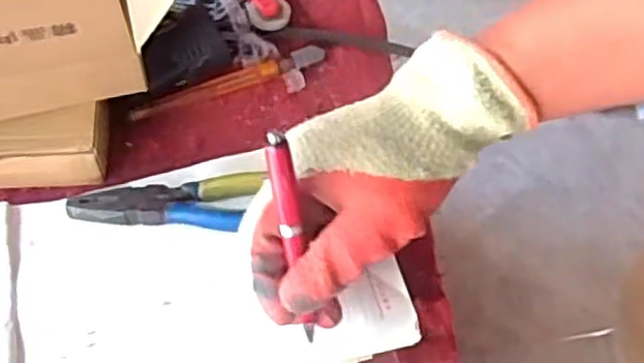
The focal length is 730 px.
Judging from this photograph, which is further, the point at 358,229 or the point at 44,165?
the point at 44,165

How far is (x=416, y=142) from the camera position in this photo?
39.7 cm

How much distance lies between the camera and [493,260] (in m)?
1.371

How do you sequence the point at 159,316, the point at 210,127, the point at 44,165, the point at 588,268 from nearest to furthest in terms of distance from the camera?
the point at 159,316 < the point at 44,165 < the point at 210,127 < the point at 588,268

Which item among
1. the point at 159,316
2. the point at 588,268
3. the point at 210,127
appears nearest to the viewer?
the point at 159,316

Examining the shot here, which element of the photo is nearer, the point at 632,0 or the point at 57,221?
the point at 632,0

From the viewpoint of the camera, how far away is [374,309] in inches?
18.30

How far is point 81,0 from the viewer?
1.325 feet

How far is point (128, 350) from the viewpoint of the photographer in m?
0.446

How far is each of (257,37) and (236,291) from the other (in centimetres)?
21.8

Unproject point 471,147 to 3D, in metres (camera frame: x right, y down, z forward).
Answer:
(0.083, -0.019, 0.413)

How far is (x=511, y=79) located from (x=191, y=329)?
0.798ft

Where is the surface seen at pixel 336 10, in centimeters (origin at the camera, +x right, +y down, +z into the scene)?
(1.2, -14.3, 61.5)

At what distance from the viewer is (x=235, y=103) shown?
0.567 m

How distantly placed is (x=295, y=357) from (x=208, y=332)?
5.7 cm

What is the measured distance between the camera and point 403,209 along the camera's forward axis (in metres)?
0.393

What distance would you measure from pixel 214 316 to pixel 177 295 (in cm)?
2.8

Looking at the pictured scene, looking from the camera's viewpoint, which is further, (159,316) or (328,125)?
(159,316)

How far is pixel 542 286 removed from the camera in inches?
54.81

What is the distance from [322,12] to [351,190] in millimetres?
264

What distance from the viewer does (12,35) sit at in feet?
1.368

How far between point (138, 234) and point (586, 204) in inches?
44.35

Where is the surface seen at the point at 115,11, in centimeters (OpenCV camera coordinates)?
(-12.1, -9.9, 42.4)
